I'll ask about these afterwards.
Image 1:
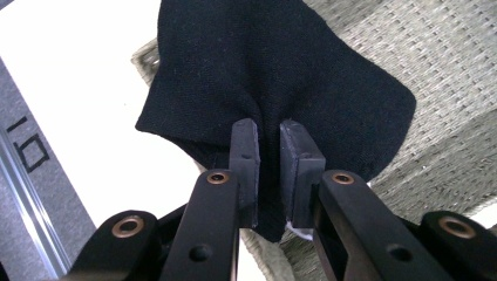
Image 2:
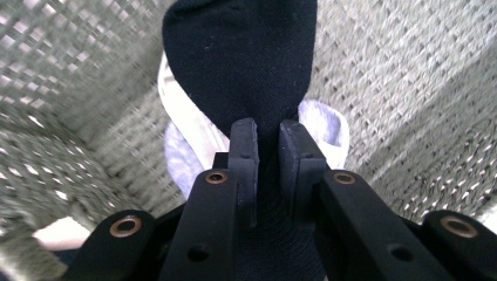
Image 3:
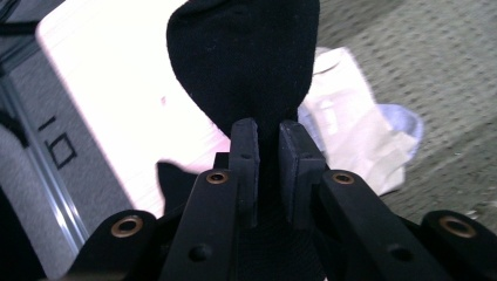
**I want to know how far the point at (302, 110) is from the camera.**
290 mm

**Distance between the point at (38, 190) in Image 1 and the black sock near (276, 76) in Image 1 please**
1248 mm

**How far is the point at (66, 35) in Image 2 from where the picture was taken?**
157 mm

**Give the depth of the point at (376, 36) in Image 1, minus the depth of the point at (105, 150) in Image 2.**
88 mm

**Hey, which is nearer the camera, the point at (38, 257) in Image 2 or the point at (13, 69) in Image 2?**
The point at (38, 257) in Image 2

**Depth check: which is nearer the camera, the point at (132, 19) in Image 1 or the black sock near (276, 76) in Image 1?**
The black sock near (276, 76) in Image 1

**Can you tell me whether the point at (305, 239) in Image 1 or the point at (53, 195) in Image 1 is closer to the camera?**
The point at (305, 239) in Image 1

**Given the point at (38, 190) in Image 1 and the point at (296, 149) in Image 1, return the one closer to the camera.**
The point at (296, 149) in Image 1

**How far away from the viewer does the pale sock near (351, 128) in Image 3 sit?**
280 mm

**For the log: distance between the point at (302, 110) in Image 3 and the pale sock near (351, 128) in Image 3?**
57 mm

